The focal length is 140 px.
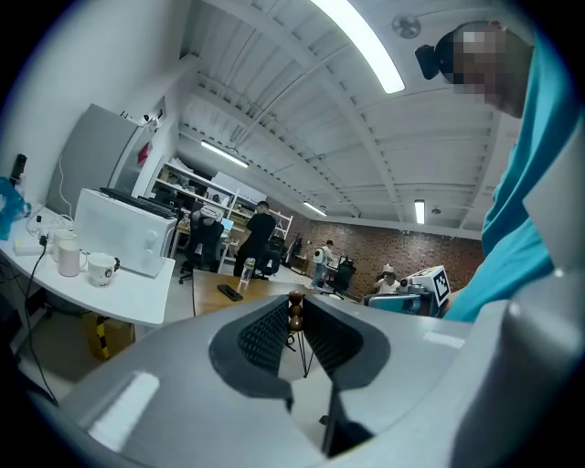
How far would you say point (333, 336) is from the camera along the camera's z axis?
2.72 inches

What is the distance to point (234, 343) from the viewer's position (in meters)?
0.048
